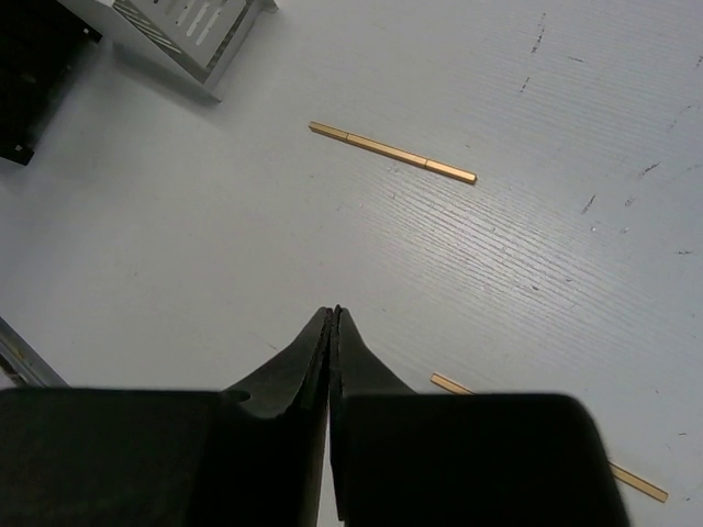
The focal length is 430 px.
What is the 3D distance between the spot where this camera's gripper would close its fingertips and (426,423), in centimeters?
11.7

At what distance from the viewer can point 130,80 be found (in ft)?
1.547

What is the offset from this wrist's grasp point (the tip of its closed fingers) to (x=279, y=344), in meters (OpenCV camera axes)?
(-0.054, 0.046, 0.212)

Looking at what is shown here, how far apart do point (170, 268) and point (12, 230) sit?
0.805 ft

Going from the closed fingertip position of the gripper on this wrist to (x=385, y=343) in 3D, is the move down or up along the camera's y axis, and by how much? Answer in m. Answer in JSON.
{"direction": "down", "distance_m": 0.040}

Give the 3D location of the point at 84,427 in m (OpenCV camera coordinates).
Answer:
(-0.020, 0.012, 0.032)

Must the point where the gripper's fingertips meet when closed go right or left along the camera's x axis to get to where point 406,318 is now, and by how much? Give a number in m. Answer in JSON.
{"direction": "right", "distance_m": 0.048}

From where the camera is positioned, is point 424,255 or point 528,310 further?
point 424,255

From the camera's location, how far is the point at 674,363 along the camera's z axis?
26.7 cm

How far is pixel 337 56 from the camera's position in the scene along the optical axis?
38.6cm

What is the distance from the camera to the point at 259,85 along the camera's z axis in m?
0.410

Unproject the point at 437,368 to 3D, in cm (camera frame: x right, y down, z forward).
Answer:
(6.3, 7.2, 31.5)

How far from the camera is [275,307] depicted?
368 mm

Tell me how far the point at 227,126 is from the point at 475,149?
0.773 feet

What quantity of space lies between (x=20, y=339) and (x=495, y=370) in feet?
1.626

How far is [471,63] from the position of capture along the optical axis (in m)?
0.342

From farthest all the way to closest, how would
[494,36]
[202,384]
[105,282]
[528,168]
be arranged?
1. [105,282]
2. [202,384]
3. [494,36]
4. [528,168]

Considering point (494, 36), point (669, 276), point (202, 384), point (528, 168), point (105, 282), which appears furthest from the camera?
point (105, 282)

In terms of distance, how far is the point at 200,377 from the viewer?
1.255 ft

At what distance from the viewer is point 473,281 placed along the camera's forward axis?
31.6cm

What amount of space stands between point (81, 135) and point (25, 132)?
0.234 ft

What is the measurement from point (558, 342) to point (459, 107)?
19.3cm

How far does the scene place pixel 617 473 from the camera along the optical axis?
26.8 centimetres

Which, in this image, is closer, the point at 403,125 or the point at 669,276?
the point at 669,276

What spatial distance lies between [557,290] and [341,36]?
28.7cm

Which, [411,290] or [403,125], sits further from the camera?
[403,125]

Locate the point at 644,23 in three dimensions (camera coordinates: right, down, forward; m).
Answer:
(0.209, -0.176, 0.304)
